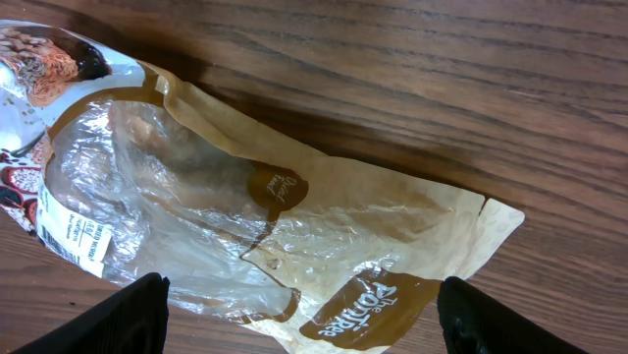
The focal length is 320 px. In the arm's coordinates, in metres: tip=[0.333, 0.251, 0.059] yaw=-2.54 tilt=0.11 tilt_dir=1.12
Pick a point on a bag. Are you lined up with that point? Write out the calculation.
Bag: at (256, 211)
Where the gripper would land: (318, 233)
Error right in the picture ≈ -0.023 m
Error up in the picture ≈ 0.009 m
Picture right, in the arm's axes = (cos(yaw), sin(yaw)) = (cos(-2.54), sin(-2.54)) = (-0.824, -0.566)
Picture up, in the arm's axes = (-sin(yaw), cos(yaw)) = (0.566, -0.824)
Move = error right · picture right + error up · picture up = -0.023 · (-0.824, -0.566) + 0.009 · (0.566, -0.824) = (0.024, 0.006) m
New position = tip + move = (0.333, 0.251) + (0.024, 0.006) = (0.357, 0.257) m
Length of the move = √(0.024² + 0.006²) = 0.025 m
Lined up (within 0.02 m)? 0.025 ≥ 0.02, so no
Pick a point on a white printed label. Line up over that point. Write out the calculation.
White printed label: at (74, 237)
Where the gripper would land: (318, 233)
Error right in the picture ≈ -0.106 m
Error up in the picture ≈ -0.012 m
Picture right, in the arm's axes = (cos(yaw), sin(yaw)) = (cos(-2.54), sin(-2.54)) = (-0.824, -0.566)
Picture up, in the arm's axes = (-sin(yaw), cos(yaw)) = (0.566, -0.824)
Move = error right · picture right + error up · picture up = -0.106 · (-0.824, -0.566) + (-0.012) · (0.566, -0.824) = (0.081, 0.070) m
New position = tip + move = (0.333, 0.251) + (0.081, 0.070) = (0.414, 0.321) m
Length of the move = √(0.081² + 0.070²) = 0.107 m
Lined up before the move (within 0.02 m)? 0.107 ≥ 0.02, so no
